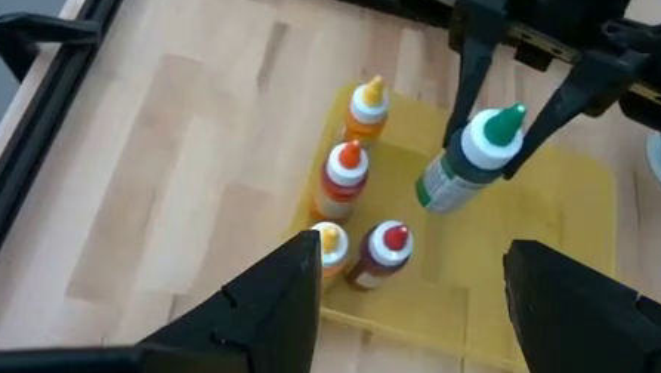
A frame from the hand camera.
Quick one: depth of the spot at (552,253)?
Approximately 0.090 m.
Would you say the spot at (280,287) is behind the spot at (422,9), depth-wise, from the camera's view?
No.
Next: the spot at (210,230) or the spot at (611,321), which is closer to the camera?
The spot at (611,321).
Please report the distance between the lens and the spot at (598,302).
Approximately 0.070 m.
Please verify whether the lens is less than 0.3 m from the spot at (410,93).
No.
If I drew a straight line from the spot at (422,9) to the spot at (552,253), how long would it be?
Approximately 0.238 m.
